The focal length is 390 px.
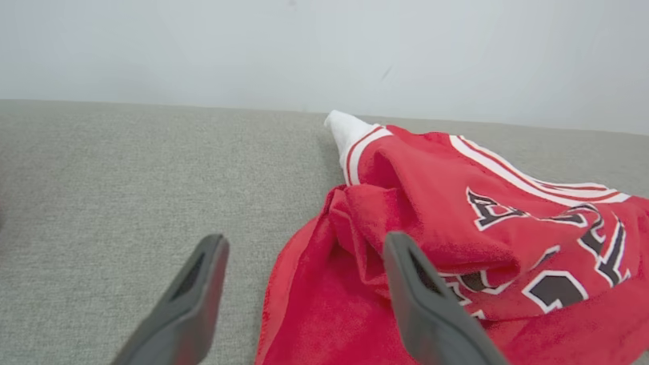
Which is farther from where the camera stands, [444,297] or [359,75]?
[359,75]

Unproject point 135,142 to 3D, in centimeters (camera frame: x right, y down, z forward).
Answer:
(-16.0, -3.3, 32.4)

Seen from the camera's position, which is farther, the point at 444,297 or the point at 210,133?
the point at 210,133

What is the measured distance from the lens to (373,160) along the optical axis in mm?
223

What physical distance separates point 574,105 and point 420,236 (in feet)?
2.441

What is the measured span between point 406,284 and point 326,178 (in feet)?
0.767

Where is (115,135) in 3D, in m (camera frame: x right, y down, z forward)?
(-0.181, -0.041, 0.330)

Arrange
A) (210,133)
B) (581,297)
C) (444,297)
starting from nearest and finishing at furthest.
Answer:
(444,297) < (581,297) < (210,133)

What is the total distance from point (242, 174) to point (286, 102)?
13.25 inches

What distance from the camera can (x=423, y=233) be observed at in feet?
0.596

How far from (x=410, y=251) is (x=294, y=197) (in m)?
0.198

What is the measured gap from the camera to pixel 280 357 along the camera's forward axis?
0.588 ft

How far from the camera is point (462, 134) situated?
45.1 cm

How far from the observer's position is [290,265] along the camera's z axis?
0.198 metres

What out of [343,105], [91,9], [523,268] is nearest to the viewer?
[523,268]

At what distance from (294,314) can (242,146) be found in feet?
0.603

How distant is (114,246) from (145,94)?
1.287 feet

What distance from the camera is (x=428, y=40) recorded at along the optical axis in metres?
0.620

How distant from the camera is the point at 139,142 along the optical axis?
12.79 inches

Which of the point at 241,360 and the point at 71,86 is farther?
the point at 71,86

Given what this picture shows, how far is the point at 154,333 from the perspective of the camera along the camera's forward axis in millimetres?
68

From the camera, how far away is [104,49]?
508 mm

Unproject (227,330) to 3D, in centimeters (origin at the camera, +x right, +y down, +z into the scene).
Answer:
(-4.9, 7.5, 19.6)
